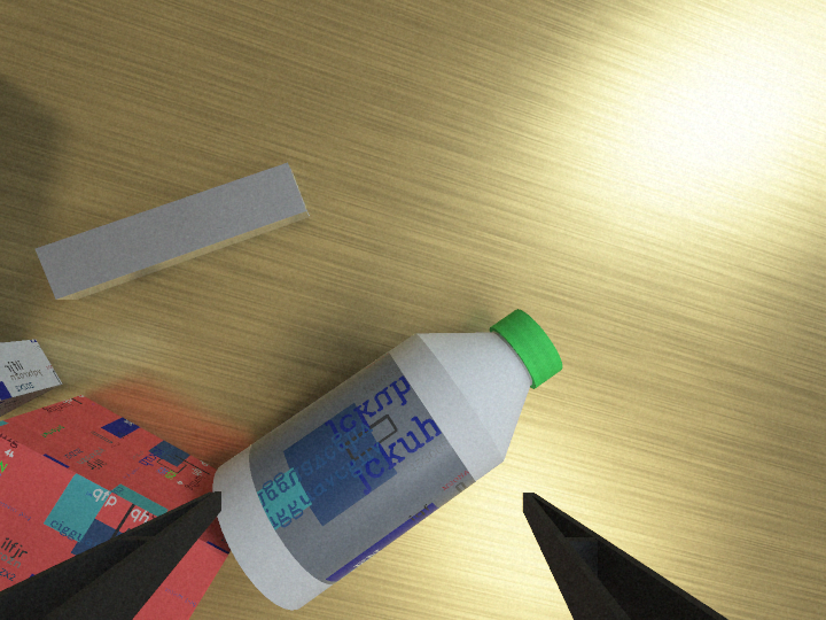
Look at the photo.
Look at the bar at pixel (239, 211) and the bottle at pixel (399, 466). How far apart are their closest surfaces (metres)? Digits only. 0.07
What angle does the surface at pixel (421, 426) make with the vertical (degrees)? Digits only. 77
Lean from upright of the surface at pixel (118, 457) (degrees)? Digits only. 0
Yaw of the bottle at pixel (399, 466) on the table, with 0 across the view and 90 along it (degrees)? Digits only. 34
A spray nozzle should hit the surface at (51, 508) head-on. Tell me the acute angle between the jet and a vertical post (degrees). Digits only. 0
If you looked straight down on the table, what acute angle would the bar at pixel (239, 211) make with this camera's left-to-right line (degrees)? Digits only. 21
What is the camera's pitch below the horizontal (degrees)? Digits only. 84
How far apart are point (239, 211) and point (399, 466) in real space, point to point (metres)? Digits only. 0.12
